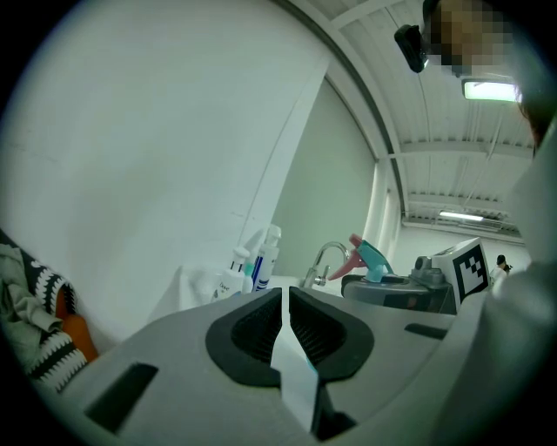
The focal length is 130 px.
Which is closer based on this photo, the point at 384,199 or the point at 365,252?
the point at 365,252

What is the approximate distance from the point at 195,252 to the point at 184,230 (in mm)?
72

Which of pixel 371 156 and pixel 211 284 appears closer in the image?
pixel 211 284

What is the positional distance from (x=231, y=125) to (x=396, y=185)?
329.5 centimetres

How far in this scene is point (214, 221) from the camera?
1.208 feet

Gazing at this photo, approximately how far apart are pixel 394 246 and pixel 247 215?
3.804 meters

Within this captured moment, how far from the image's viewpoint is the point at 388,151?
1.660 metres

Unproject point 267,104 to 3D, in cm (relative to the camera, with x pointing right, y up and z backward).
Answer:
(-5.3, 46.6, -41.0)

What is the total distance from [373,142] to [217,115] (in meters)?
2.083

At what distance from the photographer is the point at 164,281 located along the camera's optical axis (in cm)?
29.4

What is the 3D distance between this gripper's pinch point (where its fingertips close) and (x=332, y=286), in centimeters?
77.6

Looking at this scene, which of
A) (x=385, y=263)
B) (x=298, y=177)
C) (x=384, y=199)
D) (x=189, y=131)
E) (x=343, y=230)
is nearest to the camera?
(x=385, y=263)

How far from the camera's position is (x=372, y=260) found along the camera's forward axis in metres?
0.150

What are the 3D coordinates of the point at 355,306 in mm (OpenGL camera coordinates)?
(45, -51, -66)

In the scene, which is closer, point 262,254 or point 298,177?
point 262,254

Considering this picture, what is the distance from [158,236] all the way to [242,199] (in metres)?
0.270

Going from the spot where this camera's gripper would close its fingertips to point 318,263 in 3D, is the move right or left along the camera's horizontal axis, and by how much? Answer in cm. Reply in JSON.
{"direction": "right", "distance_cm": 16.7}

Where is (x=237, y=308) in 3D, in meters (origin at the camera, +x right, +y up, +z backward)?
(-0.027, -0.054, -0.072)

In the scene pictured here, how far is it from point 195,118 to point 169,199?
25.2 centimetres

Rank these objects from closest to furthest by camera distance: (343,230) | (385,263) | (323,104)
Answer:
(385,263)
(323,104)
(343,230)

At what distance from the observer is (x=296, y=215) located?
793 millimetres

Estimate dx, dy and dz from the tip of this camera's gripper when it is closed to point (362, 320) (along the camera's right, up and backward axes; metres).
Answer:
(0.036, 0.000, 0.055)

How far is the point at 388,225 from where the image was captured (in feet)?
7.365

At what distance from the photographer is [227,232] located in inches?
15.52

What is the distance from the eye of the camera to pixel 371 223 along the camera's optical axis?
1618 mm

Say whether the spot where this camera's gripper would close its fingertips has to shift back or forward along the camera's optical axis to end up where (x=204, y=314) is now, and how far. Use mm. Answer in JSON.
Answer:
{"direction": "back", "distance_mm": 48}

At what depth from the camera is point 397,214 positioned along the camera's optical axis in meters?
2.748
